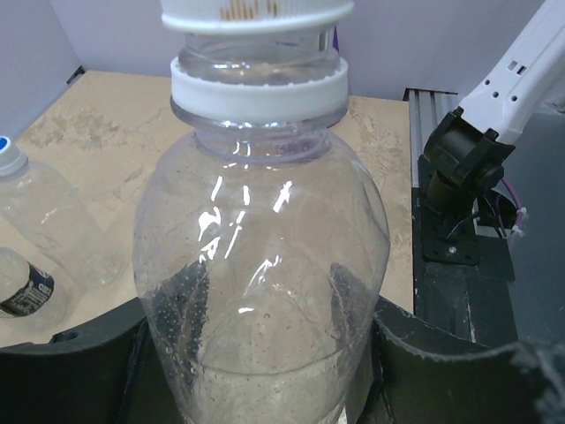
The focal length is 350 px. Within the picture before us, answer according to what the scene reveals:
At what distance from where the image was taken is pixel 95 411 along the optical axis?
0.061 m

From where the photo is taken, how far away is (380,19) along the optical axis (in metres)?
0.595

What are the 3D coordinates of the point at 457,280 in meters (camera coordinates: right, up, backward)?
(0.212, -0.082, -0.428)

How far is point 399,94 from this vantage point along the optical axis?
27.43 inches

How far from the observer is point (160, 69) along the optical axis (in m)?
0.761

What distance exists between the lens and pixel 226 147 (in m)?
0.065

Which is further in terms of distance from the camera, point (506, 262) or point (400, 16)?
point (400, 16)

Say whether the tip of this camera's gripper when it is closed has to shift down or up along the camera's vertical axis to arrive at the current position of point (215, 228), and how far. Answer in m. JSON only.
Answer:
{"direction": "up", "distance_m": 0.022}

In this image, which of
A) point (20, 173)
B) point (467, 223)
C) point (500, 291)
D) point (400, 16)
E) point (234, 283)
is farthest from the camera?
point (400, 16)

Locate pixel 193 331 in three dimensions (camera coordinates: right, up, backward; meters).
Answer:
(-0.018, -0.022, -0.064)

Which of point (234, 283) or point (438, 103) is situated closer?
point (234, 283)

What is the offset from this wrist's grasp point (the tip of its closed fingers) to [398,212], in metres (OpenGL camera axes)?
(0.170, 0.028, -0.355)

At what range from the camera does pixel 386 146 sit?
591mm

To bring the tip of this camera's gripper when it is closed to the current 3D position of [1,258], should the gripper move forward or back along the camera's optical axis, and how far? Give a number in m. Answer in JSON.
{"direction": "forward", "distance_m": 0.185}

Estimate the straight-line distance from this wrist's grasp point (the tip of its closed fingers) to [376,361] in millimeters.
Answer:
75

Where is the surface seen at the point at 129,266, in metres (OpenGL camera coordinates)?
(-0.211, -0.068, -0.455)

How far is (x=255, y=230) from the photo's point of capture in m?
0.066

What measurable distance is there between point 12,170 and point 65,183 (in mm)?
54

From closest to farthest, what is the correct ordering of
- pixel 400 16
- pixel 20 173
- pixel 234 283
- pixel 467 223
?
pixel 234 283
pixel 20 173
pixel 467 223
pixel 400 16

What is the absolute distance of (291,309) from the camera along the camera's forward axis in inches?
2.60

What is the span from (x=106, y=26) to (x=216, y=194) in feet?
2.724

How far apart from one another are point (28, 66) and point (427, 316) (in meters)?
0.822

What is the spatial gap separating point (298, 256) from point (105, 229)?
0.504m

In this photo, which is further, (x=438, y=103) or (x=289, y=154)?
(x=438, y=103)

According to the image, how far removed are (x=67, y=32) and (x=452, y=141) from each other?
0.810 metres

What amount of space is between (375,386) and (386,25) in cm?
65.8

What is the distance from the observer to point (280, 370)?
6.6 cm
